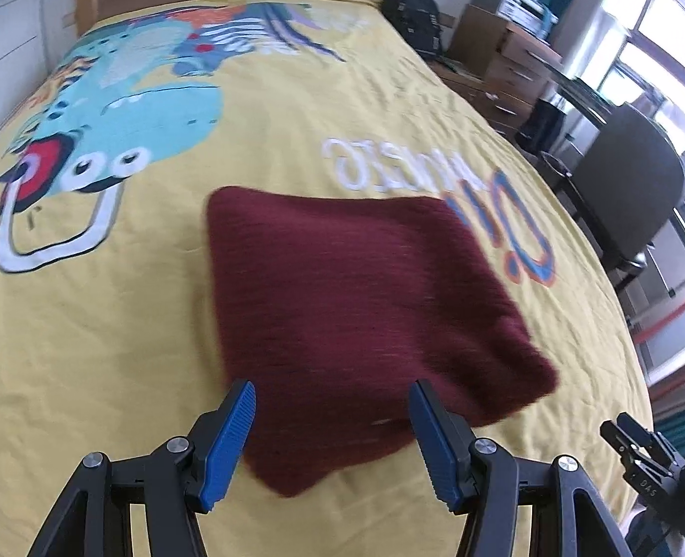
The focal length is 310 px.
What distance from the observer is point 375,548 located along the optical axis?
0.582 feet

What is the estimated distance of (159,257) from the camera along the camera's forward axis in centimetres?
27.0

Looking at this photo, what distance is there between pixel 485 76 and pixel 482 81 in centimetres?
4.1

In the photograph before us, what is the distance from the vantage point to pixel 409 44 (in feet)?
3.667

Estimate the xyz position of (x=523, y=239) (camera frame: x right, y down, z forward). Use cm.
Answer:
(28.7, -6.7, 42.1)

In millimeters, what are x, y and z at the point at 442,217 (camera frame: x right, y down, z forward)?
(98, -61, 285)

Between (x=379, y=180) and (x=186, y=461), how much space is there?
392 mm

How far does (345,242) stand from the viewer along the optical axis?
0.813 ft

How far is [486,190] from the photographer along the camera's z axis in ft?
1.507

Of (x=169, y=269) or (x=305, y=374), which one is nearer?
(x=305, y=374)

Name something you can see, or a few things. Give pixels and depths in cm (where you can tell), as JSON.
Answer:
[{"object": "yellow cartoon-print bedspread", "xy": [77, 342], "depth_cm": 20.4}, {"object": "black backpack", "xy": [415, 12]}, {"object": "smaller white word", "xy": [377, 159], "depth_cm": 42.6}, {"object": "folded maroon knitted garment", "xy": [353, 296], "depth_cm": 22.0}]

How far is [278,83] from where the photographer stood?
0.527 metres

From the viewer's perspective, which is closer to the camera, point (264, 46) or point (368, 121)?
point (368, 121)

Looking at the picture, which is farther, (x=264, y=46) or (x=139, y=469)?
(x=264, y=46)

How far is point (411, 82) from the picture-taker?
0.712 metres

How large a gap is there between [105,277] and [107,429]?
0.152 m

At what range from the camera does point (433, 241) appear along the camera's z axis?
0.270 m

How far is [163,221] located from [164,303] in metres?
0.102
